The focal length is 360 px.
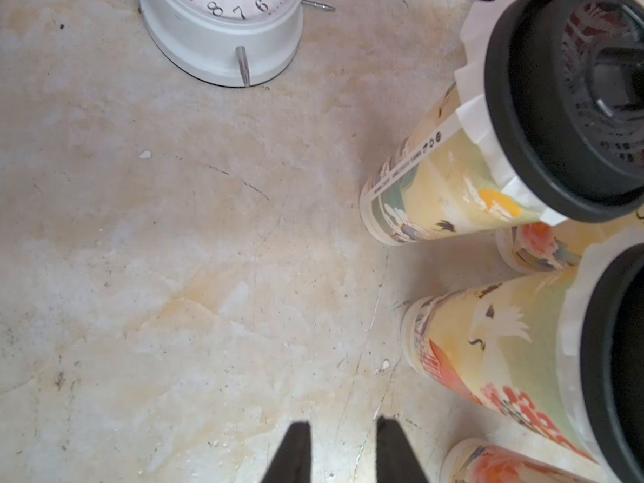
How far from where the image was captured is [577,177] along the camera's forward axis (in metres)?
0.122

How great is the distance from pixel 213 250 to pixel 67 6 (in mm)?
184

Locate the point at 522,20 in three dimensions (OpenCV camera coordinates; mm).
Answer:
(72, -75, 126)

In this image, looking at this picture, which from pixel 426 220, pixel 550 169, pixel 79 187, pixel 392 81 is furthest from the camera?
pixel 392 81

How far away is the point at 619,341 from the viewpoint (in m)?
0.119

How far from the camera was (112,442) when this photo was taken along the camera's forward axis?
0.225 metres

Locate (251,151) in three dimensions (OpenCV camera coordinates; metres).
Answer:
(-0.052, -0.063, 0.274)

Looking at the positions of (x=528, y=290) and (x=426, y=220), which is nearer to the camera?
(x=528, y=290)

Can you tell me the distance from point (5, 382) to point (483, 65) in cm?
28.6

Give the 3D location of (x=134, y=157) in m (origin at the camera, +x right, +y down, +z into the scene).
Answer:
(-0.125, -0.053, 0.252)

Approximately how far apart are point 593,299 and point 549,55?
0.080m

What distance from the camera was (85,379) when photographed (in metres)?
0.226

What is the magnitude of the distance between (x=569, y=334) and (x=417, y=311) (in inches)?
5.65

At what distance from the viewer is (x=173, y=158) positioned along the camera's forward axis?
0.848ft

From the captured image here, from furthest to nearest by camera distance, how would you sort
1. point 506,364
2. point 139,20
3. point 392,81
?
1. point 392,81
2. point 139,20
3. point 506,364

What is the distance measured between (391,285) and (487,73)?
0.602ft

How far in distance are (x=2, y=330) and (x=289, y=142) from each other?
207 millimetres

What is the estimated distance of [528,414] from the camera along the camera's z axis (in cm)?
15.9

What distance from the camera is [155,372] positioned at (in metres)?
0.236

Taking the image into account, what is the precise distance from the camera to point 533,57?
0.119 meters

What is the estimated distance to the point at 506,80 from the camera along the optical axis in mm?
123

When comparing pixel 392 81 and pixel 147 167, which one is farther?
pixel 392 81

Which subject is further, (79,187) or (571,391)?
(79,187)
